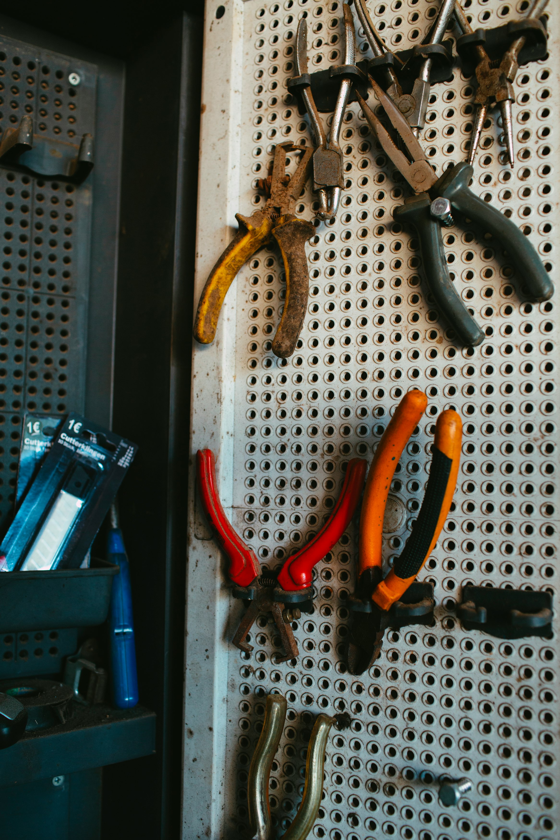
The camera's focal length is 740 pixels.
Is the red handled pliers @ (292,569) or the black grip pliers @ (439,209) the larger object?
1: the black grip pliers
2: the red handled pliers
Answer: 1: the black grip pliers
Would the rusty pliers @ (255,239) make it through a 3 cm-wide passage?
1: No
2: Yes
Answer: 1: No
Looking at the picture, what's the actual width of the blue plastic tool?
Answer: 1.8 cm
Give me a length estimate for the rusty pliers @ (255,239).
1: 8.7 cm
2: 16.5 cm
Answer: 2: 16.5 cm
